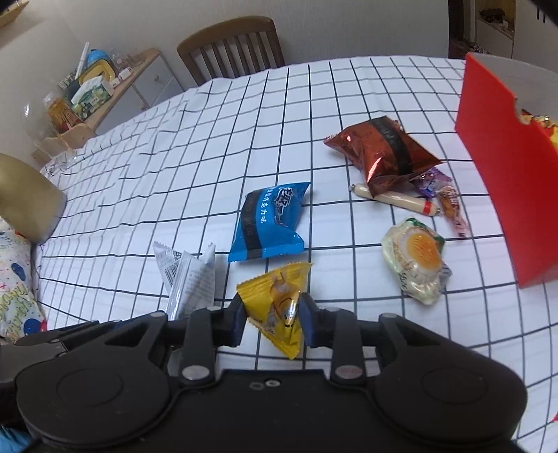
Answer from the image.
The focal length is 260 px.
<question>Of the sausage stick @ (394,200) and the egg-print packet @ (415,258), is the latter farther from the camera? Answer yes or no.</question>
<answer>No.</answer>
<question>Of the silver bag @ (188,279) and the wooden chair @ (234,49), is the latter farther from the camera? Answer yes or no.</question>
<answer>Yes.</answer>
<question>Of the surface at (244,250) and the small yellow snack packet @ (279,300), is the latter farther from the camera? Answer yes or no.</question>
<answer>No.</answer>
